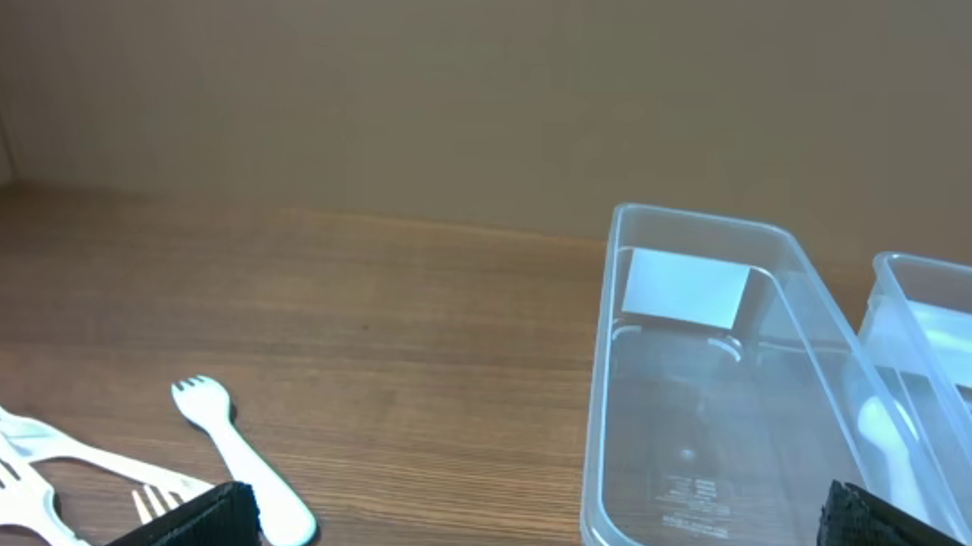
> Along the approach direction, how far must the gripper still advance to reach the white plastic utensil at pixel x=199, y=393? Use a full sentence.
For the fingertips to be even with the white plastic utensil at pixel x=199, y=393, the arm must advance 22.0cm.
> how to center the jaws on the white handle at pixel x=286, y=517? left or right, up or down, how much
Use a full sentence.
Aligning the claw with the white handle at pixel x=286, y=517 in the tool frame takes 12.4cm to the left and 14.5cm down.
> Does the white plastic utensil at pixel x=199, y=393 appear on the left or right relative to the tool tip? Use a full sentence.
Horizontally, the white plastic utensil at pixel x=199, y=393 is offset from the gripper to the left.
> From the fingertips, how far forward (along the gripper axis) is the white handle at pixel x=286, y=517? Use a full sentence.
Along where the gripper points, the separation between its tips and the white handle at pixel x=286, y=517 is 13.6cm.
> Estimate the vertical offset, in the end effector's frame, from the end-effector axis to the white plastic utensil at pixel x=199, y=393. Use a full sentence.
For the arm to point straight at the white plastic utensil at pixel x=199, y=393, its up/down shift in the end effector's frame is 13.1cm down.
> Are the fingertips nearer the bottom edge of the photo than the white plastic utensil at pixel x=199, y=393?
Yes.
